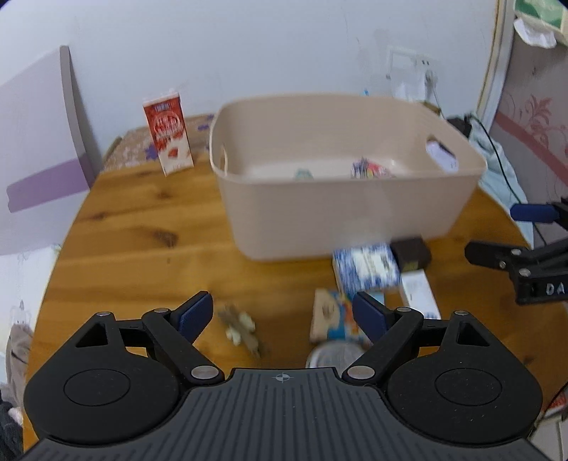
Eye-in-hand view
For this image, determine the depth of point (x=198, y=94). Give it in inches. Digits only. 21.1
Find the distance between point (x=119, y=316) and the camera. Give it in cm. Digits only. 23.3
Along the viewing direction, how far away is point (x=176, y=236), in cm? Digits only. 30.9
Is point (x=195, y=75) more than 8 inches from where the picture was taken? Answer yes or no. yes
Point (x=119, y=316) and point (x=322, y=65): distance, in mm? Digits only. 624
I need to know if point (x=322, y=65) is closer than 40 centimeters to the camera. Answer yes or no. no
